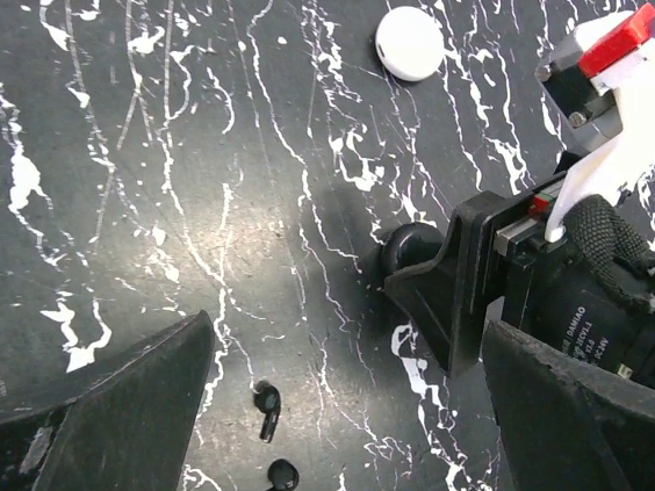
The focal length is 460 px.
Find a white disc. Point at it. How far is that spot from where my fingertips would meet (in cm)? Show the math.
Where the fingertips would meet: pixel (344, 325), depth ≈ 14.9 cm
White disc: pixel (409, 41), depth ≈ 30.9 cm
Forward = object depth - fingertip depth = 30.9 - 14.9 = 16.0 cm
Right of the fingertips ≈ 4.2 cm
Down from the fingertips ≈ -17.3 cm
Straight-line distance = √(forward² + right² + down²) = √(16.0² + 4.2² + (-17.3)²) = 23.9 cm
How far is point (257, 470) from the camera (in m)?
0.259
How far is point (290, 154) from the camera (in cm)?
28.4
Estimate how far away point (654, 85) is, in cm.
14.6
